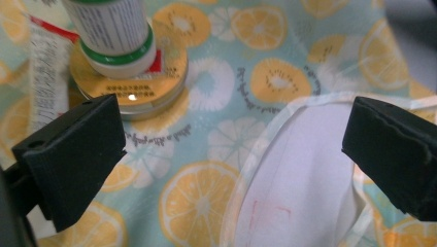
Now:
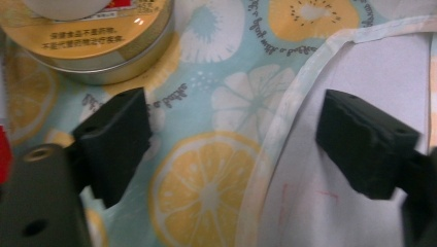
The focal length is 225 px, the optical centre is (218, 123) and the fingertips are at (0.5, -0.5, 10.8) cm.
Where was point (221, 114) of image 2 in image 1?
[214, 149]
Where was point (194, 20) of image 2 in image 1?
[199, 80]
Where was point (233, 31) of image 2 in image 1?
[225, 91]
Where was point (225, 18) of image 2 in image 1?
[220, 81]
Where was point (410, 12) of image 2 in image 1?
[343, 88]
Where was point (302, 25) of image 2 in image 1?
[273, 91]
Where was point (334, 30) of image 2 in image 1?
[293, 98]
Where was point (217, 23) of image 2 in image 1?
[215, 84]
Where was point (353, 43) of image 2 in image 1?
[305, 107]
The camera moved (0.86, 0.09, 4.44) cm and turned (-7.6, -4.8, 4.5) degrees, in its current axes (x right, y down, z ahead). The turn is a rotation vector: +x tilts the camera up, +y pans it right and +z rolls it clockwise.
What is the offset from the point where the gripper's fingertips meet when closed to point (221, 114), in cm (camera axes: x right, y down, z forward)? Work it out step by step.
Match in image 1: (214, 149)
Lens distortion: small
Corrected for the turn = (214, 149) rotated by (7.6, 4.8, -4.5) degrees = (234, 119)
Shift in x = 234 − 221 = 13 px
Pixels from centre = 234 − 218 = 16 px
Depth = (focal length × move right − pixels from centre × move ahead) / shift = (225 × 0.86 − 16 × 4.44) / 13 = (193.5 − 71.04) / 13 = 122.46 / 13 = 9.4 cm
Right of the camera = (x − centre x) × depth / focal length = (221 − 218) × 9.4 / 225 = 0.1 cm
Down from the camera = (y − centre y) × depth / focal length = (114 − 123) × 9.4 / 225 = -0.4 cm
From the fingertips = (right, down, depth) − fingertips = (0.1, -0.4, 9.4) − (0.5, -0.5, 10.8) = (-0.4, 0.1, -1.4) cm
Between the fingers? yes
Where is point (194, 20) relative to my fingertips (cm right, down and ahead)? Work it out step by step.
Match in image 1: (199, 80)
Lens distortion: small
Corrected for the turn = (199, 80) rotated by (7.6, 4.8, -4.5) degrees = (213, 49)
Shift in y = 49 − 20 = 29 px
Pixels from centre = 49 − 123 = -74 px
Depth = (focal length × move down − pixels from centre × move ahead) / shift = (225 × 0.09 − (-74) × 4.44) / 29 = (20.25 − (-328.56)) / 29 = 348.81 / 29 = 12.0 cm
Right of the camera = (x − centre x) × depth / focal length = (194 − 218) × 12.0 / 225 = -1.3 cm
Down from the camera = (y − centre y) × depth / focal length = (20 − 123) × 12.0 / 225 = -5.5 cm
From the fingertips = (right, down, depth) − fingertips = (-1.3, -5.5, 12.0) − (0.5, -0.5, 10.8) = (-1.8, -5.0, 1.2) cm
Between the fingers? no
